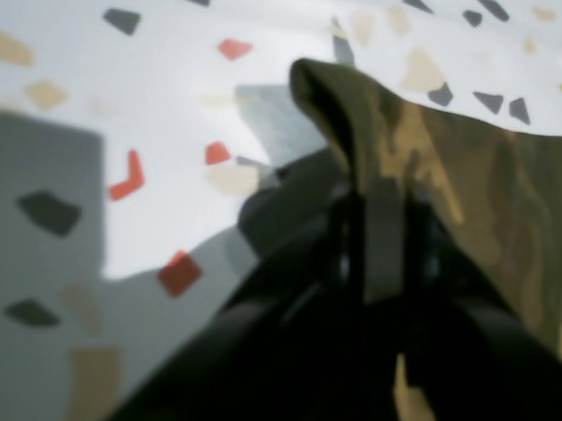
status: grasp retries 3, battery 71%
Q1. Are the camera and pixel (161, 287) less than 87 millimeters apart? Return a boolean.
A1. False

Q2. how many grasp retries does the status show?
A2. 3 retries

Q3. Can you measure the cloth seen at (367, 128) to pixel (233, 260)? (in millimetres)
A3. 45 millimeters.

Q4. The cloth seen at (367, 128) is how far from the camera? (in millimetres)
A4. 120 millimeters.

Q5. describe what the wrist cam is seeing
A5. A close-up of olive-brown fabric and a blurry dark shape over a white surface speckled with red, tan and grey chips.

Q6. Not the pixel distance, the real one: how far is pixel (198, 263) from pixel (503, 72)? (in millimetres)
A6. 113 millimeters.

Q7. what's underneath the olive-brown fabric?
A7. a white speckled surface

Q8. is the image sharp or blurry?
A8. It's mostly blurry, especially the dark area in the foreground.

